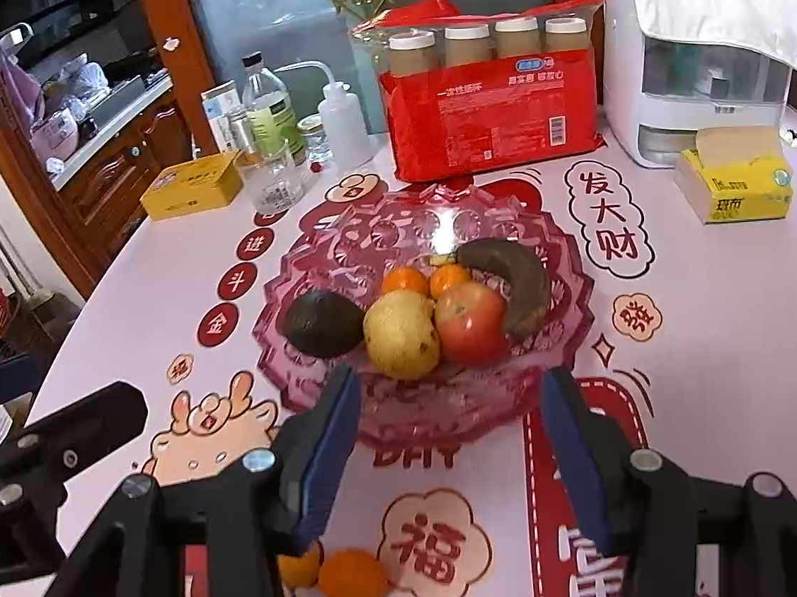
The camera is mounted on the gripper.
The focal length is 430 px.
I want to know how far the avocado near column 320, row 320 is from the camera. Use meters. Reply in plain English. Along the camera's viewing axis, the avocado near column 320, row 320 is 0.321 m out.
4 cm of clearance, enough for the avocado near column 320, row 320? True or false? False
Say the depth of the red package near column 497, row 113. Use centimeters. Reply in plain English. Seen from the camera, the red package near column 497, row 113 lies at a depth of 51.8 cm.
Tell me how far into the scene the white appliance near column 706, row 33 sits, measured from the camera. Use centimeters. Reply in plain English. Relative to the camera, the white appliance near column 706, row 33 sits at a depth of 37.1 cm.
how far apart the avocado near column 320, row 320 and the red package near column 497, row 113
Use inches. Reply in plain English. The actual distance between the avocado near column 320, row 320 and the red package near column 497, row 113 is close to 13.5 in.
